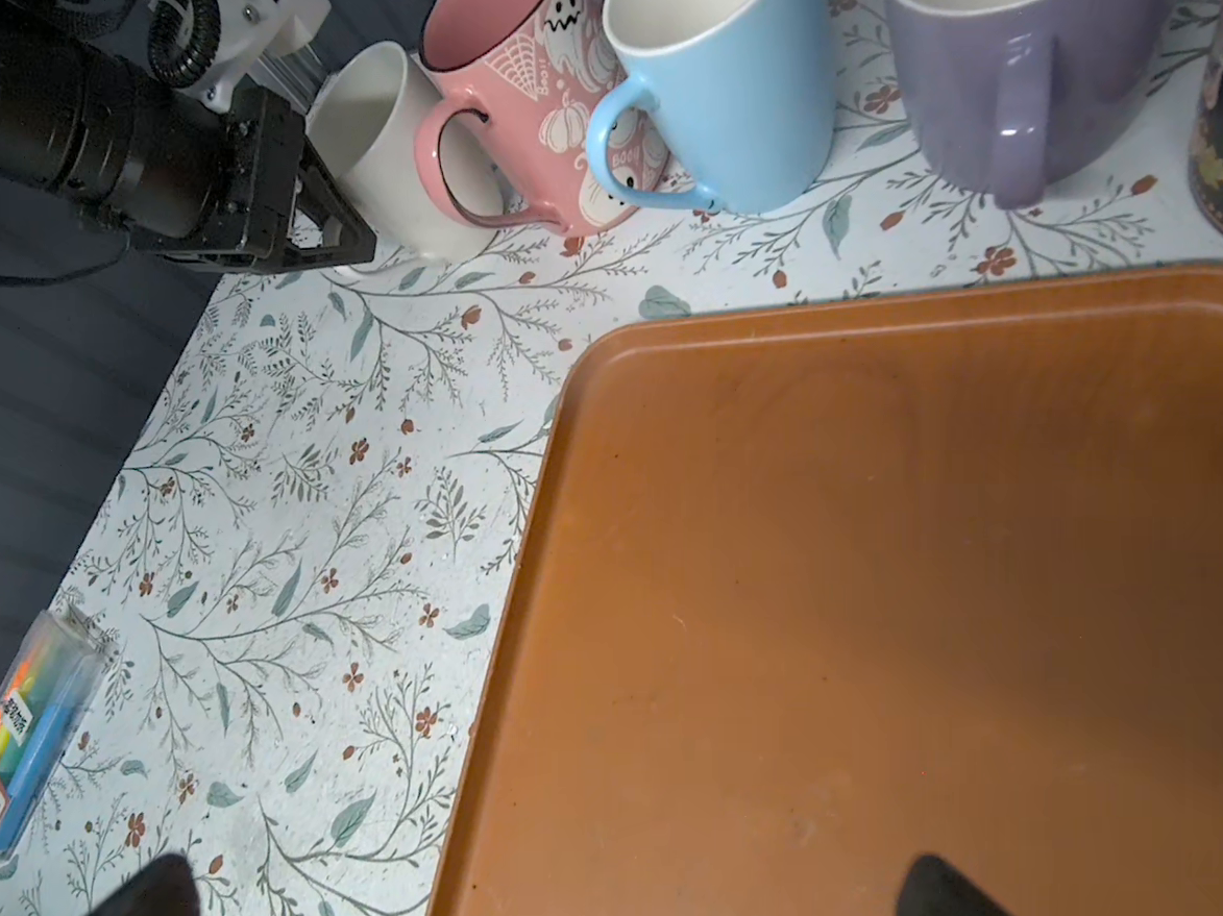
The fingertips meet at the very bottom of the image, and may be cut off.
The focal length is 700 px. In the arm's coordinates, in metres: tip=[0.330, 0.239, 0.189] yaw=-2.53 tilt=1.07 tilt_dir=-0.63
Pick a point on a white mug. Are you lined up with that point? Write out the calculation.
White mug: pixel (385, 137)
Spot straight below the gripper: (814, 904)
Error right in the picture ≈ -0.131 m
Error up in the picture ≈ 0.322 m
Picture right, in the arm's axes = (cos(yaw), sin(yaw)) = (cos(-2.53), sin(-2.53)) = (-0.819, -0.574)
Picture up, in the arm's axes = (-sin(yaw), cos(yaw)) = (0.574, -0.819)
Move = error right · picture right + error up · picture up = -0.131 · (-0.819, -0.574) + 0.322 · (0.574, -0.819) = (0.292, -0.189) m
Target = tip + move = (0.330, 0.239) + (0.292, -0.189) = (0.622, 0.050) m
Length of the move = √(0.292² + (-0.189)²) = 0.348 m
Lined up (within 0.02 m)? 0.348 ≥ 0.02, so no
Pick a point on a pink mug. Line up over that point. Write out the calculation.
Pink mug: pixel (515, 67)
Spot straight below the gripper: (814, 904)
Error right in the picture ≈ -0.049 m
Error up in the picture ≈ 0.303 m
Picture right, in the arm's axes = (cos(yaw), sin(yaw)) = (cos(-2.53), sin(-2.53)) = (-0.819, -0.574)
Picture up, in the arm's axes = (-sin(yaw), cos(yaw)) = (0.574, -0.819)
Move = error right · picture right + error up · picture up = -0.049 · (-0.819, -0.574) + 0.303 · (0.574, -0.819) = (0.214, -0.220) m
Target = tip + move = (0.330, 0.239) + (0.214, -0.220) = (0.544, 0.019) m
Length of the move = √(0.214² + (-0.220)²) = 0.307 m
Lined up already (within 0.02 m)? 0.307 ≥ 0.02, so no
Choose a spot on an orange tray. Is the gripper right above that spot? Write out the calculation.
Orange tray: pixel (937, 588)
Spot straight below the gripper: (814, 904)
Error right in the picture ≈ 0.058 m
Error up in the picture ≈ 0.089 m
Picture right, in the arm's axes = (cos(yaw), sin(yaw)) = (cos(-2.53), sin(-2.53)) = (-0.819, -0.574)
Picture up, in the arm's axes = (-sin(yaw), cos(yaw)) = (0.574, -0.819)
Move = error right · picture right + error up · picture up = 0.058 · (-0.819, -0.574) + 0.089 · (0.574, -0.819) = (0.004, -0.106) m
Target = tip + move = (0.330, 0.239) + (0.004, -0.106) = (0.334, 0.133) m
Length of the move = √(0.004² + (-0.106)²) = 0.106 m
Lined up (within 0.02 m)? 0.106 ≥ 0.02, so no
